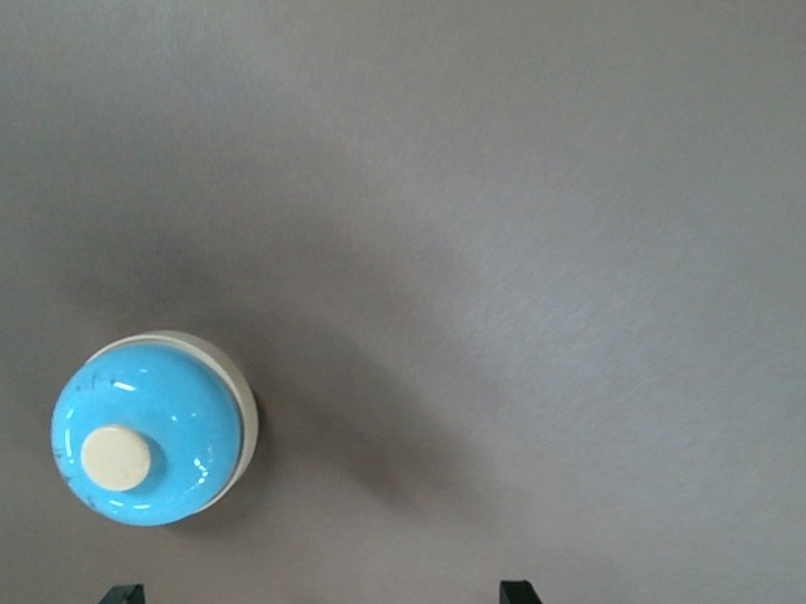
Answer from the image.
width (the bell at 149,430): 2.5 inches
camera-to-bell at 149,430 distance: 6.8 inches
